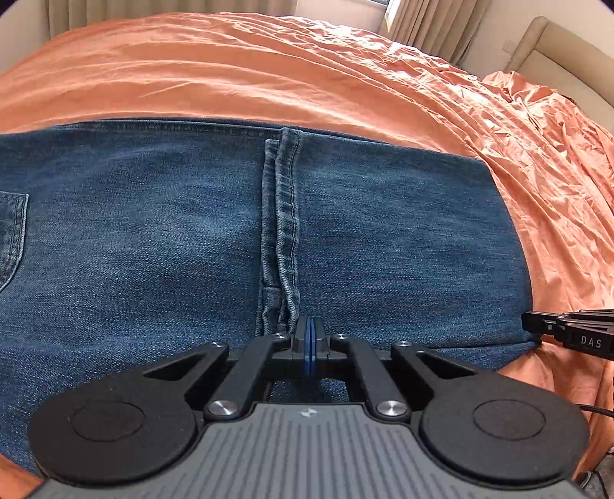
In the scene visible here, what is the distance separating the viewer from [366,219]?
0.206 metres

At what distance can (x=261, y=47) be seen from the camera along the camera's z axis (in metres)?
0.427

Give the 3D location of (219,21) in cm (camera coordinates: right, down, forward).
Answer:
(-23.5, -61.9, 53.0)

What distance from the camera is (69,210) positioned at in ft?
0.485

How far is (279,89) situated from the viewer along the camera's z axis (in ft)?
1.044

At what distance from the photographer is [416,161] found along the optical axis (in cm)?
27.3

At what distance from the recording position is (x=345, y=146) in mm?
252

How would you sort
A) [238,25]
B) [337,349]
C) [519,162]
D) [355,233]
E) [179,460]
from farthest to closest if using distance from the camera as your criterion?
[238,25] > [519,162] > [355,233] > [337,349] > [179,460]

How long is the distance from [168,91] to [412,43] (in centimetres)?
175.4

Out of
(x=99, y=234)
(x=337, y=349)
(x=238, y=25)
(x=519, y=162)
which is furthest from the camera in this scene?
(x=238, y=25)

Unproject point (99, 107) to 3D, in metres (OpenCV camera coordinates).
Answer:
(-0.236, -0.168, 0.223)

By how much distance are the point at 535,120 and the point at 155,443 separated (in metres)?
1.142

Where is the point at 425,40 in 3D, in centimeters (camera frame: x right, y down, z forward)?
(74.5, -137.5, 131.0)

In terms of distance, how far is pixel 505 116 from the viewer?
0.608 metres

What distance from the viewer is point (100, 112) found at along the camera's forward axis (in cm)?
22.0

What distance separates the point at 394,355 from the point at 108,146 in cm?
25.8

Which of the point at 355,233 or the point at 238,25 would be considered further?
the point at 238,25

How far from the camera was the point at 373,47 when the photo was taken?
62.6 cm

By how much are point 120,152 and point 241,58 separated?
27.9cm

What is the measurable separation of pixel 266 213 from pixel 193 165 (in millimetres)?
74

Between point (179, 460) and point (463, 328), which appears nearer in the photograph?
point (179, 460)

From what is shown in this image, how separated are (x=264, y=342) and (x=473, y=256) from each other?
7.79 inches

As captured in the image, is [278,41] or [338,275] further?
[278,41]
